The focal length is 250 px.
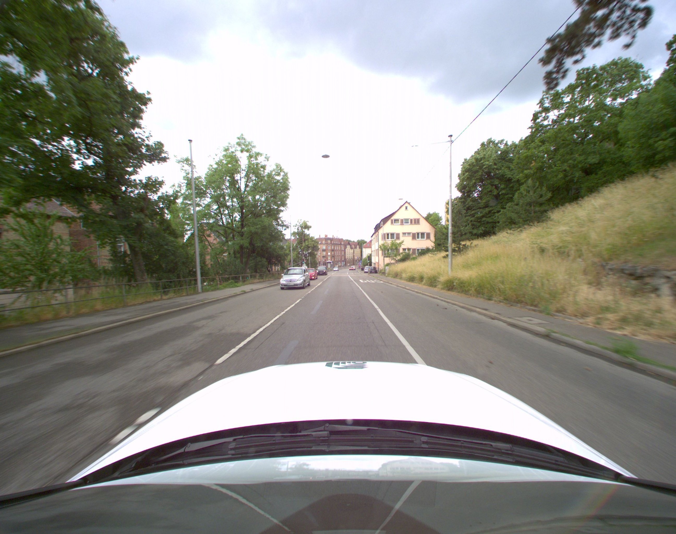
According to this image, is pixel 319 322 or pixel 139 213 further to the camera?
pixel 139 213

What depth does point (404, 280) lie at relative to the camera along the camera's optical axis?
82.9 ft

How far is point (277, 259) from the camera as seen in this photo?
40962 mm

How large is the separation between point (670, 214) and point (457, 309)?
750 cm

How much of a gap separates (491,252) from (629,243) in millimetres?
5968

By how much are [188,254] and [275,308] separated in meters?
8.92

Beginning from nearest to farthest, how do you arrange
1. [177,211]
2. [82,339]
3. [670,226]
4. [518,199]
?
1. [82,339]
2. [670,226]
3. [177,211]
4. [518,199]

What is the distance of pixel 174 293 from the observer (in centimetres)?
1349

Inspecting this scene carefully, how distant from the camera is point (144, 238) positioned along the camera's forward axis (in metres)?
13.1

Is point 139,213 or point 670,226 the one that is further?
point 139,213

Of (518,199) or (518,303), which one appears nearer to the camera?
(518,303)

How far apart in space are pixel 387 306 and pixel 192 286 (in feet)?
38.4

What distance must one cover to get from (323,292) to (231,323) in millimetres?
8162

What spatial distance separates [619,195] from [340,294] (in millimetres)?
18174

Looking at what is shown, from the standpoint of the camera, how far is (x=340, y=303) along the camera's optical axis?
10428 millimetres

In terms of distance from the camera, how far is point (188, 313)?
9.31 m

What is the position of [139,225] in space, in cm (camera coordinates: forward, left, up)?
(1215, 976, 187)

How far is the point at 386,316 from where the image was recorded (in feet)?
25.5

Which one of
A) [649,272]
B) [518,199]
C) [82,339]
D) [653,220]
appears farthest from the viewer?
[518,199]

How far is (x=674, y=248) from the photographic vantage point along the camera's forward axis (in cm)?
707

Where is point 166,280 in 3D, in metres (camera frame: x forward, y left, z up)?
(14.34, 10.01, -0.81)

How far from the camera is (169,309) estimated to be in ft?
32.4

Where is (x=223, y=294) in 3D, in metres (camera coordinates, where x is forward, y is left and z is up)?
(14.85, 6.99, -1.69)
